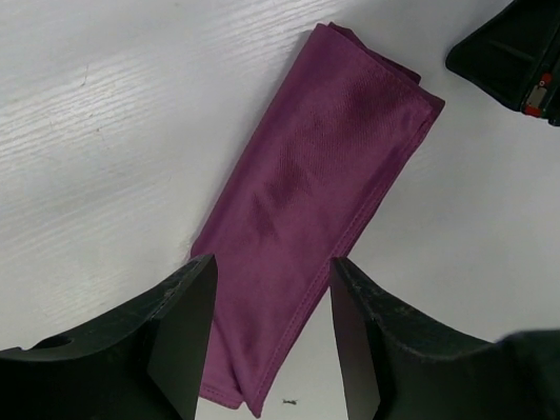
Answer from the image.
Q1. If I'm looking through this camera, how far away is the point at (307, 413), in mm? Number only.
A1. 331

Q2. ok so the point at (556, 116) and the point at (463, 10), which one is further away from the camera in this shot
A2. point at (463, 10)

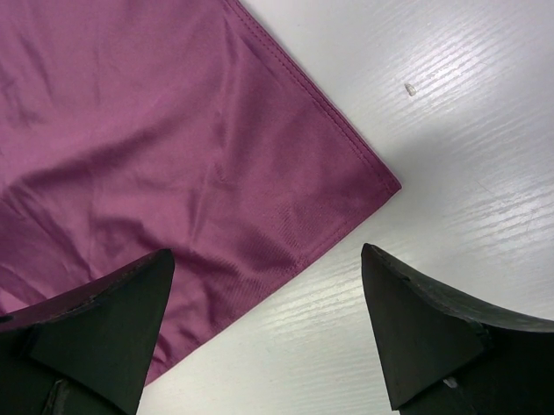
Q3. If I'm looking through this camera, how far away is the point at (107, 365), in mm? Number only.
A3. 92

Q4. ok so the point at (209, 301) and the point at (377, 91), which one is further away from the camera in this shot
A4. point at (209, 301)

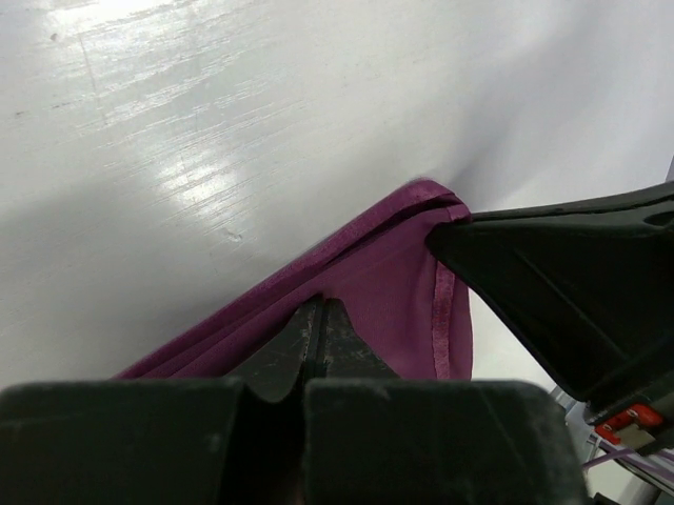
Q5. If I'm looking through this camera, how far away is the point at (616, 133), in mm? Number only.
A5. 277

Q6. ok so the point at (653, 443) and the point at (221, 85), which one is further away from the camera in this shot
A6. point at (653, 443)

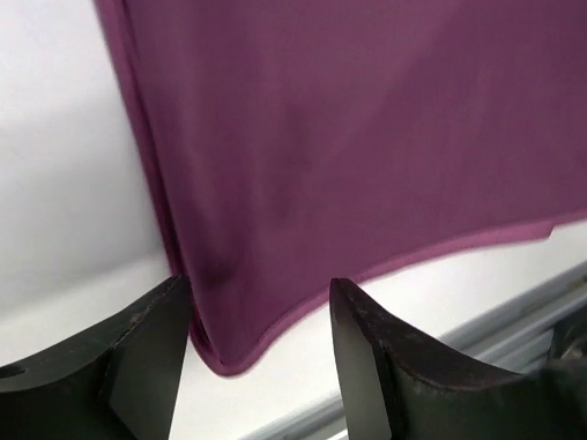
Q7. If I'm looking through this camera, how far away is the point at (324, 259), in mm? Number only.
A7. 210

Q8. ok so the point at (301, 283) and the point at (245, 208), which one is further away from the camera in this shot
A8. point at (301, 283)

